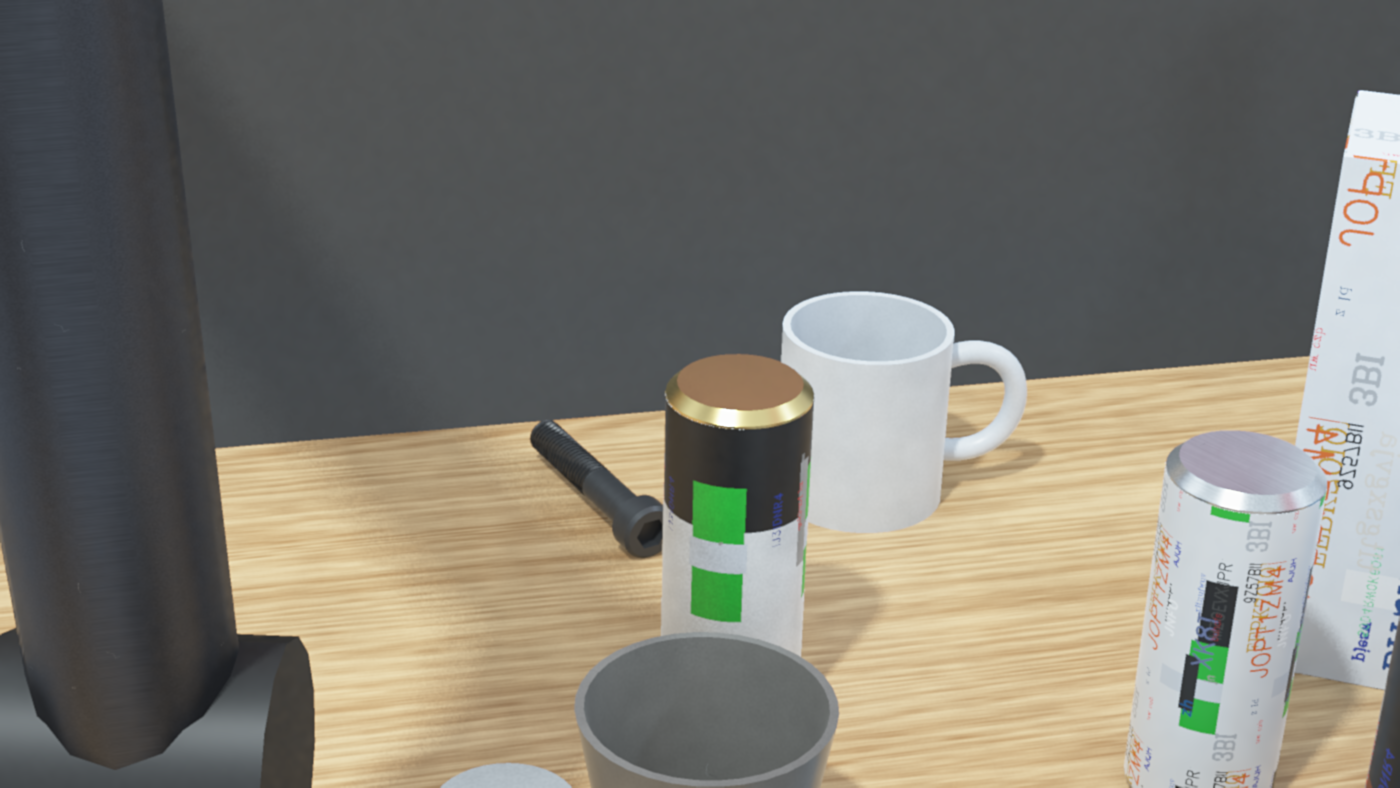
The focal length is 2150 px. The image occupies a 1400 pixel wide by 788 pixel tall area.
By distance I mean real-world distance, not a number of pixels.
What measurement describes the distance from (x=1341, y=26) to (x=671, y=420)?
1.942 feet

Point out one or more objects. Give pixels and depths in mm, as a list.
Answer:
- mug (886, 406): 908 mm
- bolt (603, 490): 927 mm

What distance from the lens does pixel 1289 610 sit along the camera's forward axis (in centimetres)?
72.1

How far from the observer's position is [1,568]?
89.4cm

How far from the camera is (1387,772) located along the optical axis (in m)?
0.677

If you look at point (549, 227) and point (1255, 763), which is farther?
point (549, 227)

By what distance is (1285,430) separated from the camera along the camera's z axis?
1031 mm

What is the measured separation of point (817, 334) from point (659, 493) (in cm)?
10.0

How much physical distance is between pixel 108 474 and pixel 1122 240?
0.799 meters

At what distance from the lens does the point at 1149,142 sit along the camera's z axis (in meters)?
1.184

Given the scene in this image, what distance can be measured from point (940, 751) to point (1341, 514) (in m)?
0.176

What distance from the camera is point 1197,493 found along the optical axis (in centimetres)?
70.7

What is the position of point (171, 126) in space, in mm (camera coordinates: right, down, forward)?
(-121, -61, 494)

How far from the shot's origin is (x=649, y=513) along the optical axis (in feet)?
2.958

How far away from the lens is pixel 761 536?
76.4 cm

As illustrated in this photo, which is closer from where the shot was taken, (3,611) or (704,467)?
(704,467)

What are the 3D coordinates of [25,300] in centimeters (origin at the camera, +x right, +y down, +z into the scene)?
(-15.2, -2.1, 48.6)

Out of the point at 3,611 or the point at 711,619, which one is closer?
the point at 711,619
